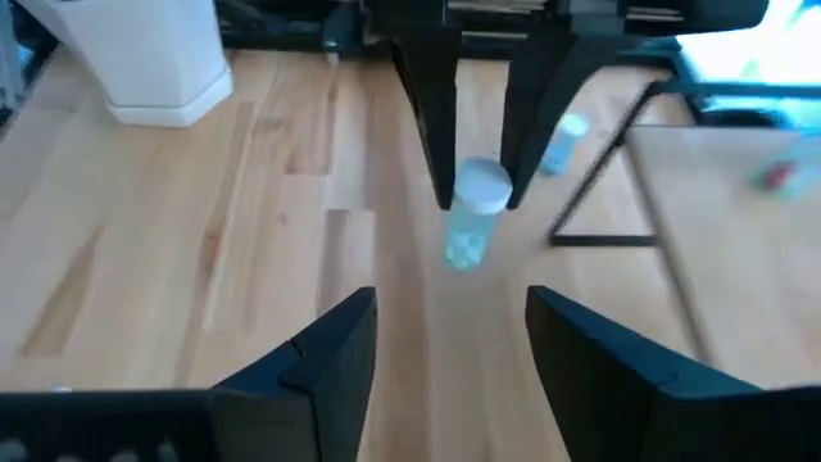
left/right shift for the pale blue-green medicine bottle near <468, 230> ... 0.5 inches to the right.
fingertip advance needed to reach the pale blue-green medicine bottle near <468, 230> ... 3.5 inches.
